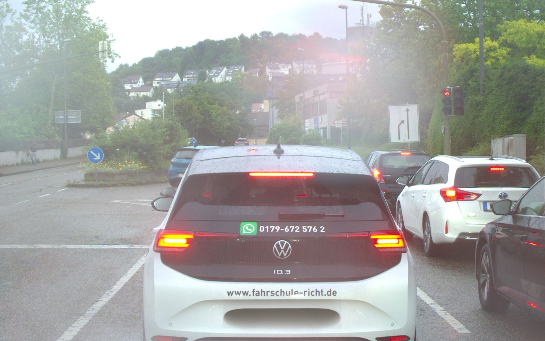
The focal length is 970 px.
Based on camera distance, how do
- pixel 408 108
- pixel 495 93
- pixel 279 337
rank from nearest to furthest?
pixel 279 337, pixel 495 93, pixel 408 108

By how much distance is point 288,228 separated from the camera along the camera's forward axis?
19.0ft

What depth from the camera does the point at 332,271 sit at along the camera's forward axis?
5.88 metres

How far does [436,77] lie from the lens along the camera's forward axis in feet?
158

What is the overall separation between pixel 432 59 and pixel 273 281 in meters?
41.5

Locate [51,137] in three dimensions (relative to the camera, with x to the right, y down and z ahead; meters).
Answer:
(-16.53, -2.20, 73.50)

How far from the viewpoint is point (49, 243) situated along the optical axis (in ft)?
51.0

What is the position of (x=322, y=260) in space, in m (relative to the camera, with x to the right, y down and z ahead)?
(0.30, 0.55, 5.75)

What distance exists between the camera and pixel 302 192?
5813 mm

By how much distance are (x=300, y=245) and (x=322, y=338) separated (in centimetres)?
55

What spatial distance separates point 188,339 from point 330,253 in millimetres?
985

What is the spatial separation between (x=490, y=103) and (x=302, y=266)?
26889 mm

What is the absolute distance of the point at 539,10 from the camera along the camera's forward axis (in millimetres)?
58634

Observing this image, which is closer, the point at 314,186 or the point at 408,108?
the point at 314,186

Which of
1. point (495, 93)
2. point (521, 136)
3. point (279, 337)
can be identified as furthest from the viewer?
point (495, 93)

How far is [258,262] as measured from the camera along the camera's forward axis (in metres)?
5.76

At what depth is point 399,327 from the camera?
229 inches

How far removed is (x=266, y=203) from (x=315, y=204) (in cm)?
29

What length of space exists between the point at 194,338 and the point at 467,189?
26.2 feet

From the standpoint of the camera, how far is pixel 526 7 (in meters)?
55.5

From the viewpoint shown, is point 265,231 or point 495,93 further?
point 495,93

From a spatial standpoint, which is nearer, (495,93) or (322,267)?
(322,267)

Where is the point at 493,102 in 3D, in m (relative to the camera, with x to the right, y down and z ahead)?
(7.21, -2.06, 31.43)
